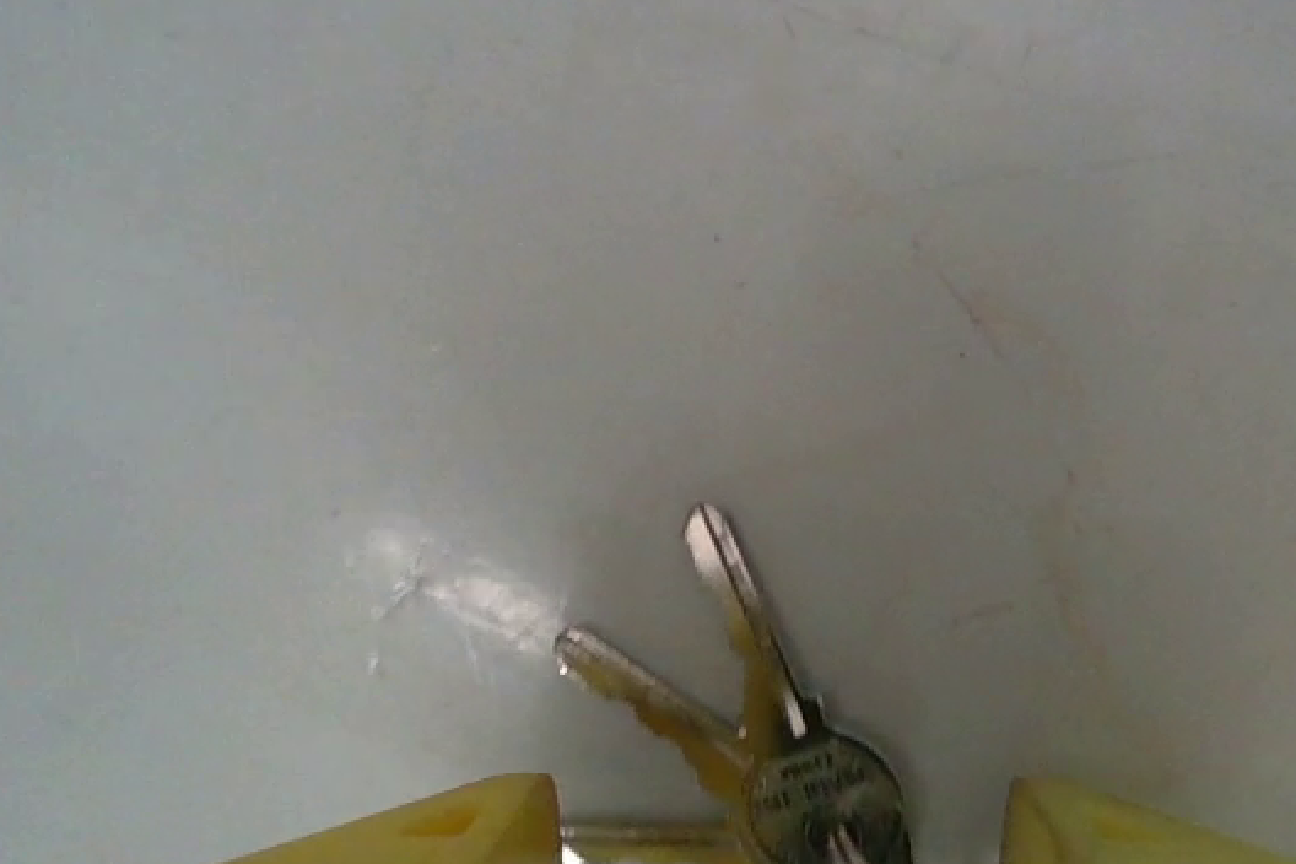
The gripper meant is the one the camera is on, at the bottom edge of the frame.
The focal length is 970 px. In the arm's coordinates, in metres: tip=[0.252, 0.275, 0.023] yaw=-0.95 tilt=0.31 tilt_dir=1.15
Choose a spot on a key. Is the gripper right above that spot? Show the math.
Key: pixel (774, 735)
Going straight down, the gripper lands at: (784, 816)
Error right in the image ≈ -0.001 m
Error up in the image ≈ 0.007 m
Image right, in the arm's axes = (cos(yaw), sin(yaw)) = (cos(-0.95), sin(-0.95)) = (0.582, -0.813)
Image up, in the arm's axes = (-sin(yaw), cos(yaw)) = (0.813, 0.582)
Move = error right × image right + error up × image up = -0.001 × (0.582, -0.813) + 0.007 × (0.813, 0.582) = (0.005, 0.005) m
Target = tip + move = (0.252, 0.275) + (0.005, 0.005) = (0.257, 0.280) m
Length of the move = √(0.005² + 0.005²) = 0.007 m
Lined up (within 0.02 m)? 0.007 < 0.02, so yes
